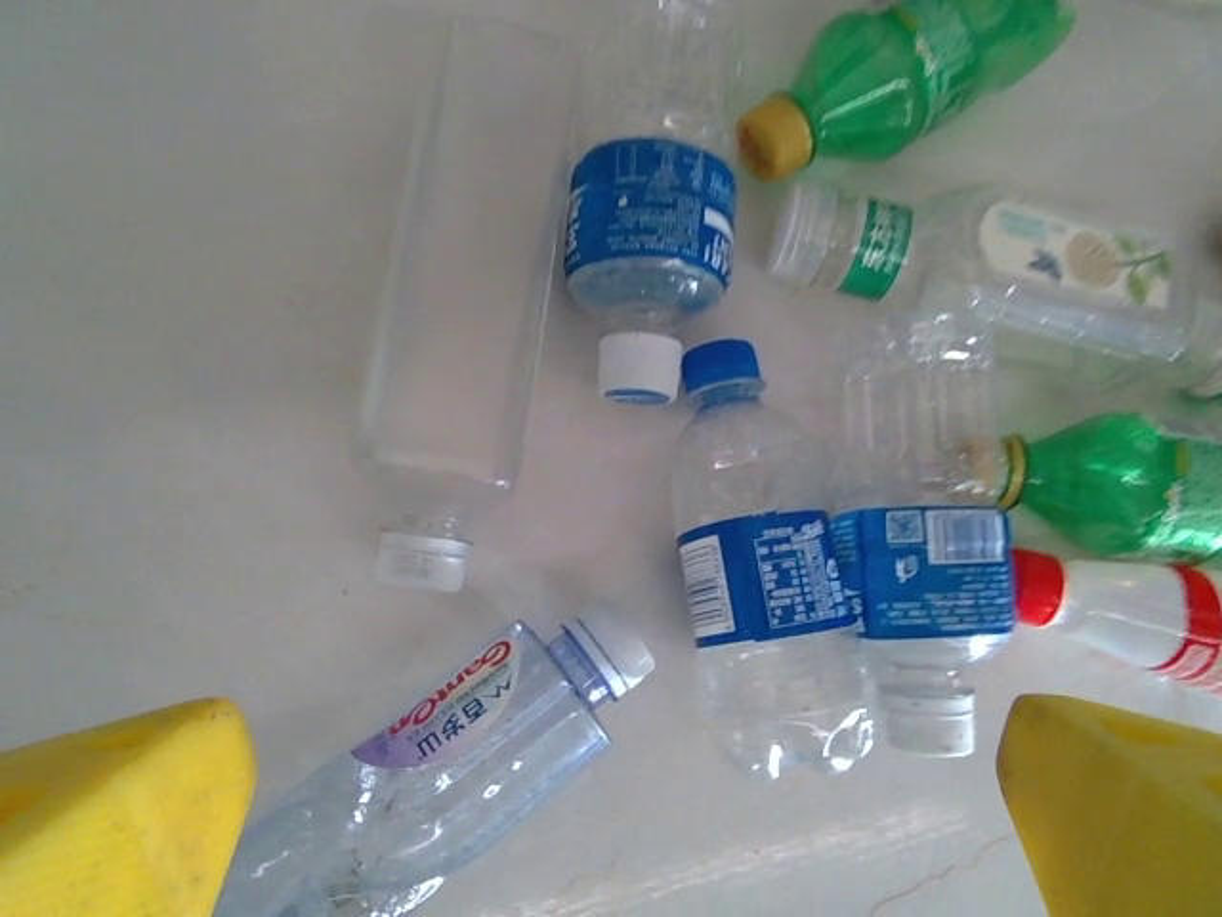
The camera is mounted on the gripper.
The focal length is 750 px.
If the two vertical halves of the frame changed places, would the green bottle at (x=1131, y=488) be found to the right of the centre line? No.
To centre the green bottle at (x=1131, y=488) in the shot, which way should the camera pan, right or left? Right.
